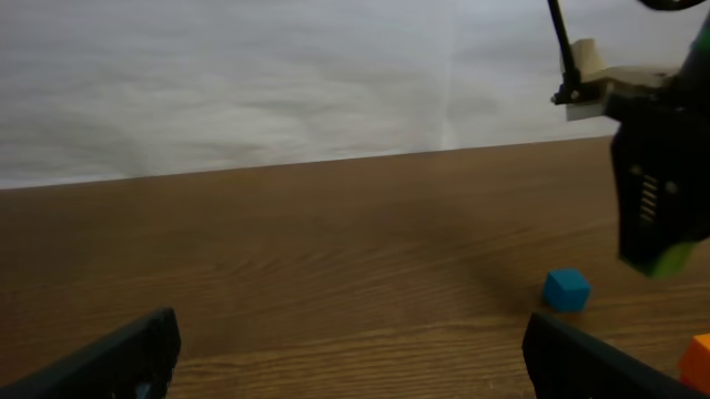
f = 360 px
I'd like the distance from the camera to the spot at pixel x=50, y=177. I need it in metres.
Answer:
0.584
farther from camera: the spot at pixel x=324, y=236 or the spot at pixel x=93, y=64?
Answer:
spot at pixel x=93, y=64
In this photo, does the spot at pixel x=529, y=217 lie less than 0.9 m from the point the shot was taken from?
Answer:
Yes
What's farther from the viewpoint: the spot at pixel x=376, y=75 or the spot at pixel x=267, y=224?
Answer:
spot at pixel x=376, y=75
